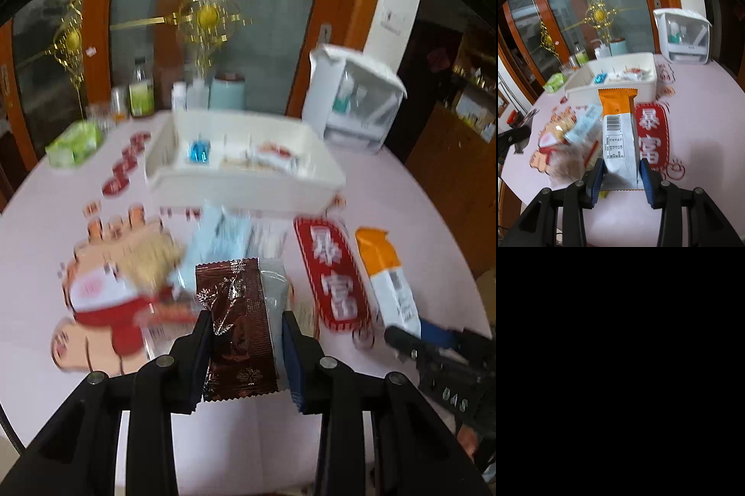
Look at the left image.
the spot at pixel (180, 295) camera depth - 27.3 centimetres
the spot at pixel (226, 330) camera depth - 10.9 centimetres
the brown packet @ (239, 324) camera depth - 11.0 centimetres
